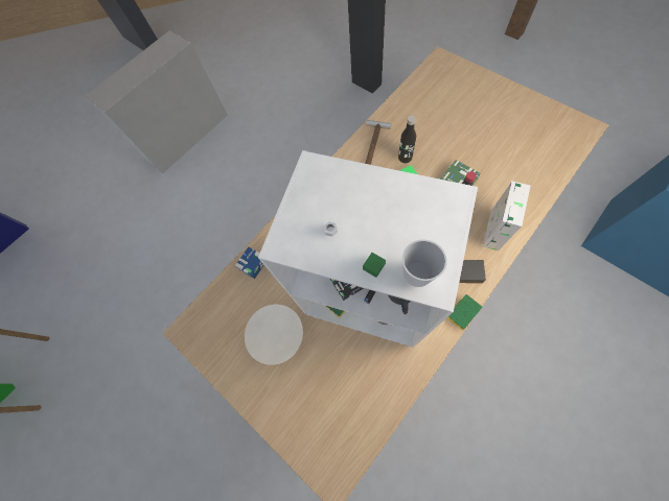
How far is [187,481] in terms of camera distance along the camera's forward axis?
1.712 metres

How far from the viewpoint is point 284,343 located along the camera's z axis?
1.234 m

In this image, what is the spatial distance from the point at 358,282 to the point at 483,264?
0.744 metres

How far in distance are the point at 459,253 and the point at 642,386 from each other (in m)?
1.745

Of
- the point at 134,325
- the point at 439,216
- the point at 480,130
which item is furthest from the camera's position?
the point at 134,325

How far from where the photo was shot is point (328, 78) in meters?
2.630

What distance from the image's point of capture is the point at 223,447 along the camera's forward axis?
175.5cm

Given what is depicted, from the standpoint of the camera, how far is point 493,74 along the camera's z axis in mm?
1612

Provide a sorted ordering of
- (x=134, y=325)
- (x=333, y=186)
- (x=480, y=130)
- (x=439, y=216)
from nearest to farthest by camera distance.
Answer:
(x=439, y=216) < (x=333, y=186) < (x=480, y=130) < (x=134, y=325)

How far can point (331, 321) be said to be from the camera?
1.245 metres

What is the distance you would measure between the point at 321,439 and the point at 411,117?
116.0 centimetres

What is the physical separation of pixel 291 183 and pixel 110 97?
1771 millimetres

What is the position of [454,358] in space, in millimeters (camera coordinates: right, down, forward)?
(628, 568, 1815)

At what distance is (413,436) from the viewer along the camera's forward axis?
1698 millimetres

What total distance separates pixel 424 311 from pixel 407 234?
0.320 meters

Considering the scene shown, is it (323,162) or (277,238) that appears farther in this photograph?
(323,162)

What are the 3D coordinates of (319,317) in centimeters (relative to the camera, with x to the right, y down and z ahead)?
(-5.5, 24.5, 125.4)

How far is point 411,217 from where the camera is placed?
71.9 centimetres

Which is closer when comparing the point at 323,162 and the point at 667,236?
the point at 323,162

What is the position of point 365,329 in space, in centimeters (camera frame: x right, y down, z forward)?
(10.9, 27.9, 122.5)

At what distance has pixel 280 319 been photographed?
1.267 meters

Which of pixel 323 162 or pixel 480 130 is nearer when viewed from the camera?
pixel 323 162

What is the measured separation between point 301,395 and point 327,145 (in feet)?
5.680
